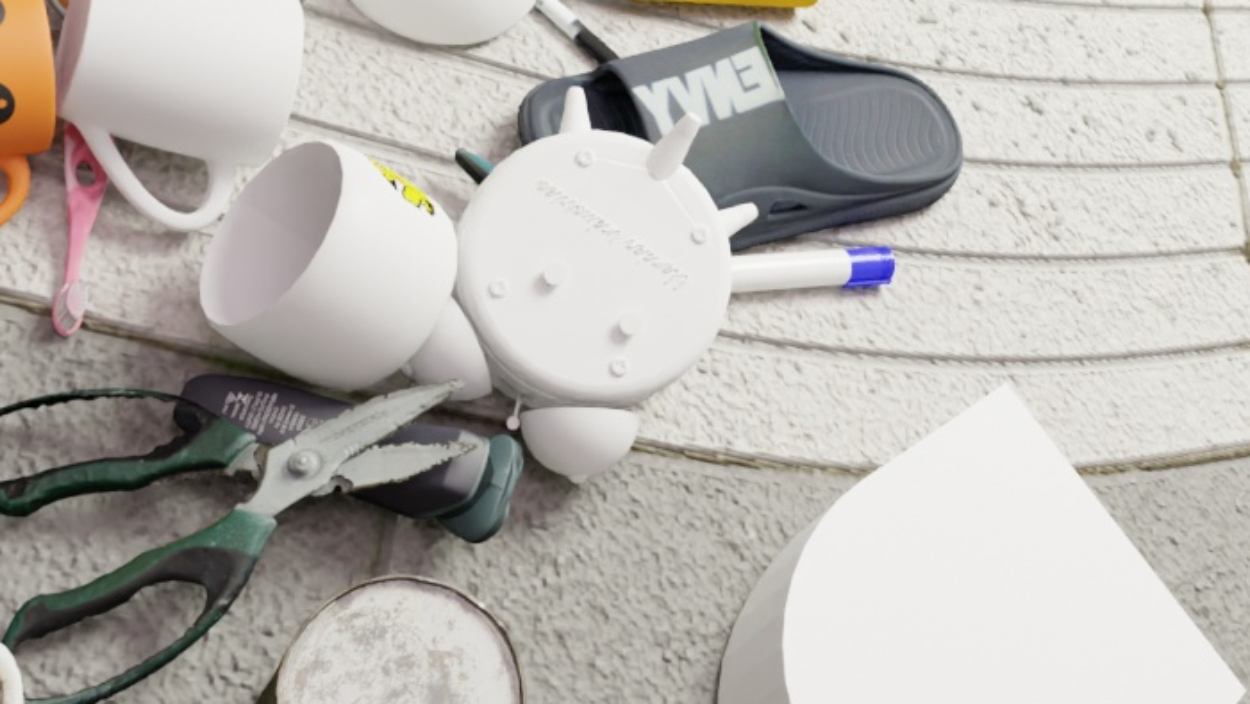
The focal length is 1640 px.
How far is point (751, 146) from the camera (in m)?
0.817
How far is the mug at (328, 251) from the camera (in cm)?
70.0
